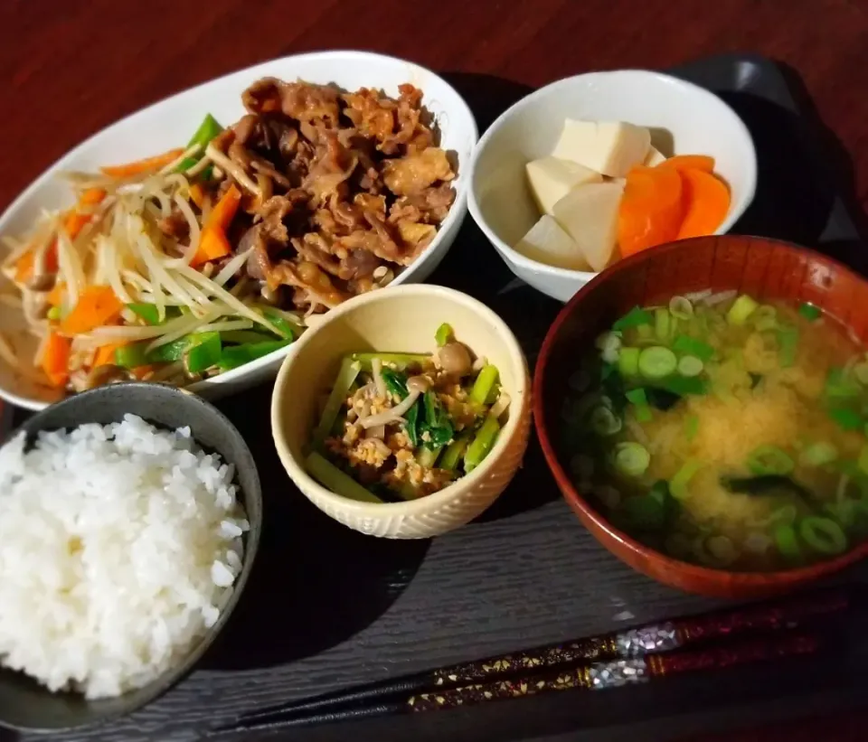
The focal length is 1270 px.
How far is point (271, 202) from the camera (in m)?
0.513
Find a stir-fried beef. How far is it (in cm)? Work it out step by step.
Pixel: (332, 186)
Edges: (166, 219), (448, 186)
Span in the image = √((448 − 166)² + (219 − 186)²) = 284 px
True span ≈ 11.7 cm
Depth = focal length × true span ÷ span in the image = 1270 × 11.7 ÷ 284 = 52.3 cm
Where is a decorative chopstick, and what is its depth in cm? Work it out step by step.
Pixel: (580, 652)
Edges: (236, 720), (851, 598)
Span in the image = √((851 − 236)² + (720 − 598)²) = 627 px
True span ≈ 20.7 cm
Depth = focal length × true span ÷ span in the image = 1270 × 20.7 ÷ 627 = 41.9 cm
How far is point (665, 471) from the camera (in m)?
0.426
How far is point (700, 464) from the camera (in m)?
0.425
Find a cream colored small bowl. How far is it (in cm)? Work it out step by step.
Pixel: (401, 335)
Edges: (365, 294), (445, 532)
Span in the image = √((445 − 365)² + (532 − 294)²) = 251 px
True span ≈ 9.0 cm
Depth = focal length × true span ÷ span in the image = 1270 × 9.0 ÷ 251 = 45.5 cm
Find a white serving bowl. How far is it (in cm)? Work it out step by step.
Pixel: (599, 102)
Edges: (468, 202), (731, 110)
Span in the image = √((731 − 468)² + (202 − 110)²) = 279 px
True span ≈ 11.1 cm
Depth = focal length × true span ÷ span in the image = 1270 × 11.1 ÷ 279 = 50.5 cm
